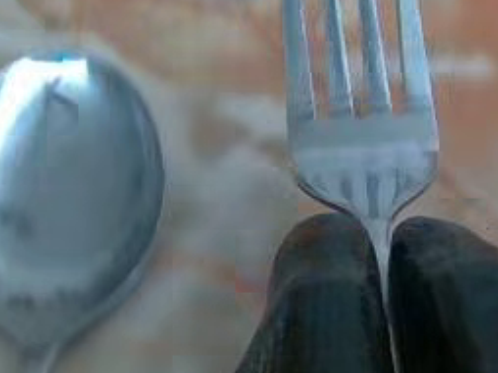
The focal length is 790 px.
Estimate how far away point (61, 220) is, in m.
0.13
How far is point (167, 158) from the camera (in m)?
0.16
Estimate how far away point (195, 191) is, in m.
0.15
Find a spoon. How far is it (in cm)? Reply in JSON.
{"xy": [51, 197], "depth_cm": 13.5}
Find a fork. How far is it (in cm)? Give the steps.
Pixel: (365, 159)
Endpoints: (287, 107), (432, 94)
Span in the image = sqrt((432 - 287)**2 + (107 - 94)**2) = 146 px
Real span ~ 2.5 cm
Distance = focal length * real span / span in the image = 790 * 2.5 / 146 = 13.5 cm
